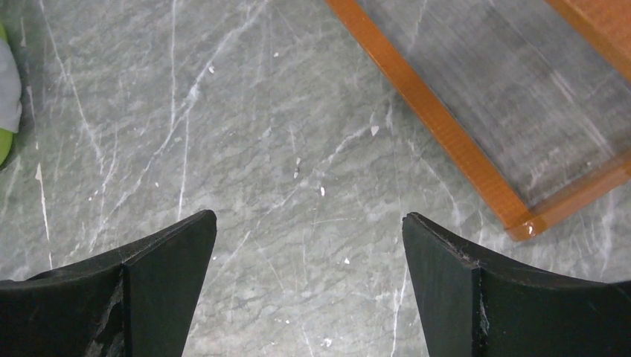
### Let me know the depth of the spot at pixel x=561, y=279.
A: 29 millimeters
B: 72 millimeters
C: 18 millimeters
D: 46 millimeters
B

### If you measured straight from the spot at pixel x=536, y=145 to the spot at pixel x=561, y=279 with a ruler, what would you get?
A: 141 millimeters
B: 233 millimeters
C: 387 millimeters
B

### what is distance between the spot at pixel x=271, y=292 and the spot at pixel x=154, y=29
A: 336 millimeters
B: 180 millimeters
A

